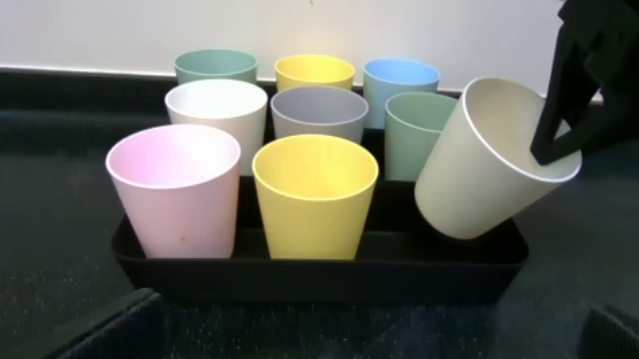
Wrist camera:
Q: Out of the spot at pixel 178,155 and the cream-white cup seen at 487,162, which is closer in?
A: cream-white cup seen at 487,162
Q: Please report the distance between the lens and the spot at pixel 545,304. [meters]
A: 0.284
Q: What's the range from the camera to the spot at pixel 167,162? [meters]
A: 0.283
